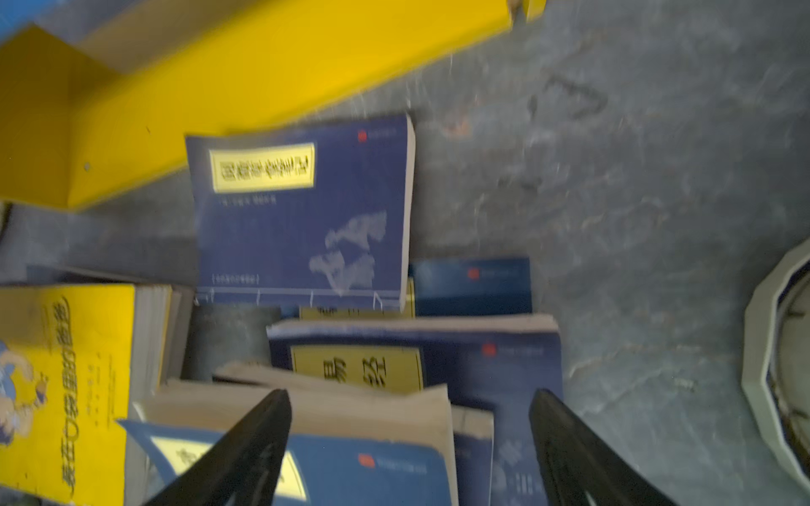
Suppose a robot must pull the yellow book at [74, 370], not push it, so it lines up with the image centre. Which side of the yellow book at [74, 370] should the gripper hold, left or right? Right.
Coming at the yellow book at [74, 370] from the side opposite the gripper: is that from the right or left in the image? Left.
